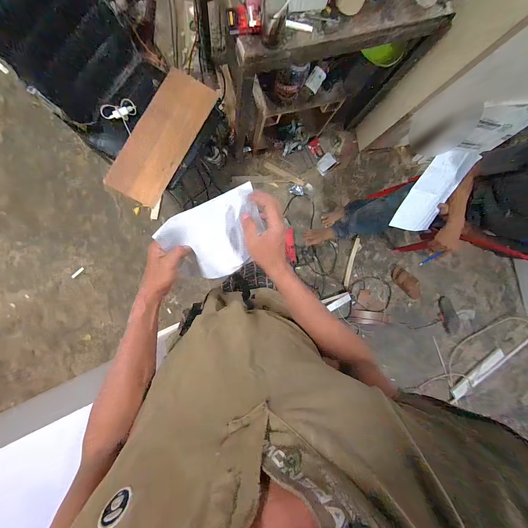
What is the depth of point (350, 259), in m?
1.501
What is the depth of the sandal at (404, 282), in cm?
154.6
